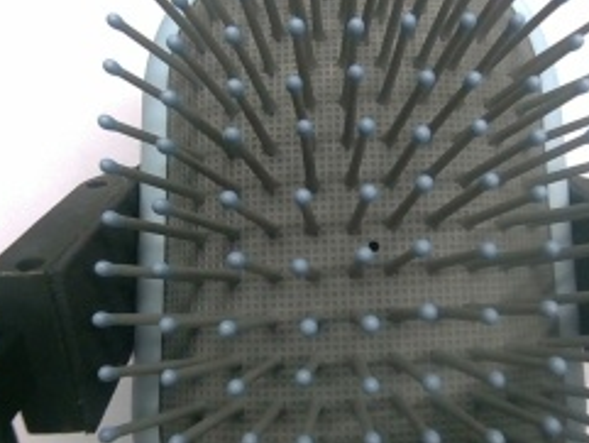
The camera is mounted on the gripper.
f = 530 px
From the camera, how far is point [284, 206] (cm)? Roughly 9.2cm
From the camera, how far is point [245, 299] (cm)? Roughly 9.0cm
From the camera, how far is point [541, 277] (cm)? Roughly 8.9cm
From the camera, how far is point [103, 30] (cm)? Roughly 16.4cm
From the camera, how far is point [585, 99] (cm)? Roughly 15.5cm
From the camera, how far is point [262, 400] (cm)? Roughly 8.7cm
